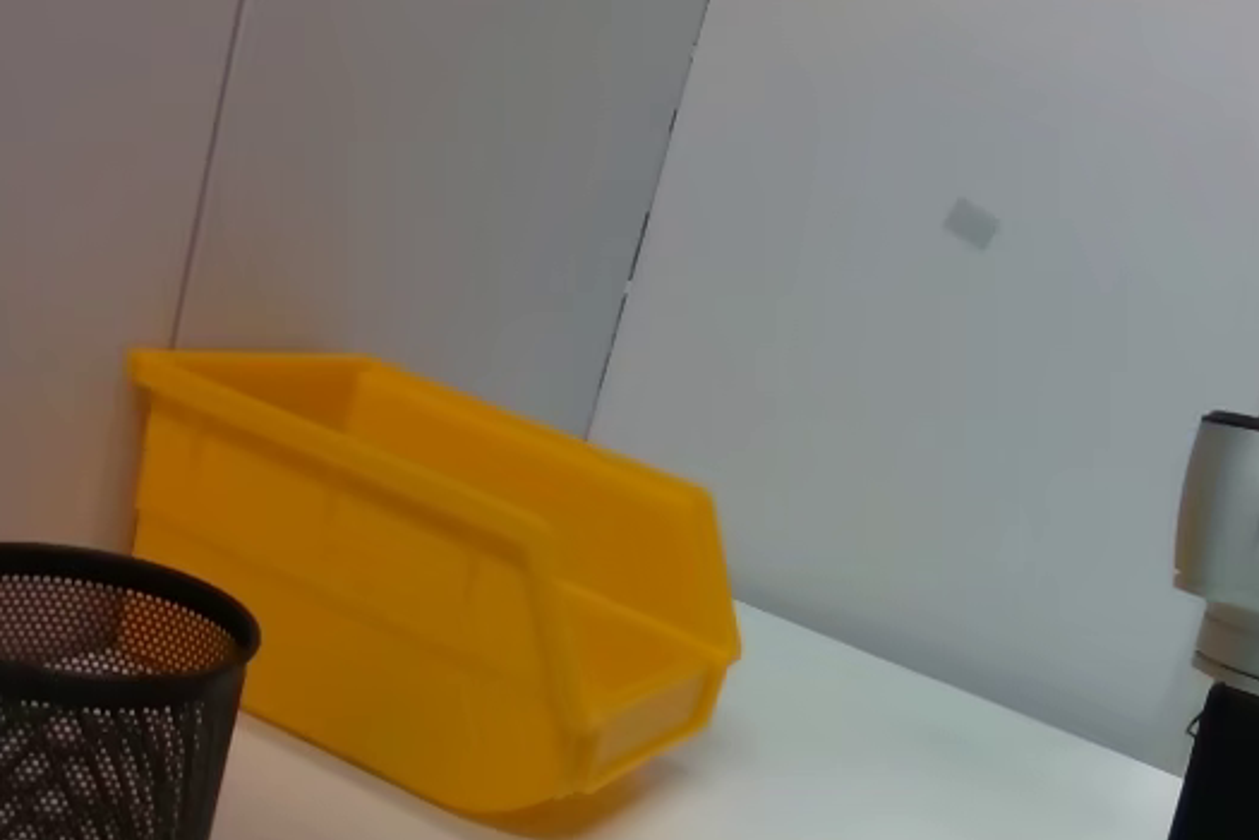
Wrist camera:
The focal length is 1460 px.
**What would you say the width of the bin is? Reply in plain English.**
The real width of the bin is roughly 240 millimetres.

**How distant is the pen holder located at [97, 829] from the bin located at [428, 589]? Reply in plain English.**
The estimated distance from the pen holder to the bin is 185 millimetres.

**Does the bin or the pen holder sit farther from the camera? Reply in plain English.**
Between the pen holder and the bin, the one that lies farther from the camera is the bin.

